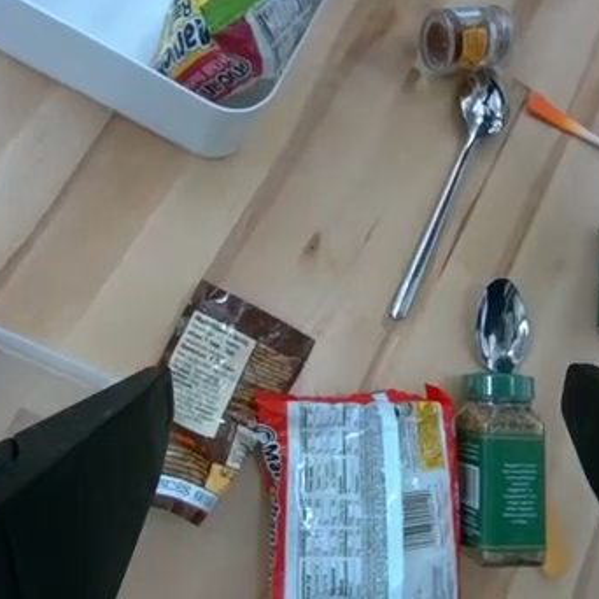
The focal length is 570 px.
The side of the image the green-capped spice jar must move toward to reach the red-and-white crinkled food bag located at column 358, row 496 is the left.
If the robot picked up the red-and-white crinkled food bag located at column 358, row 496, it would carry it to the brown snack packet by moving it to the left in the frame.
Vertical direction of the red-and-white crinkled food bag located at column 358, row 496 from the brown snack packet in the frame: down
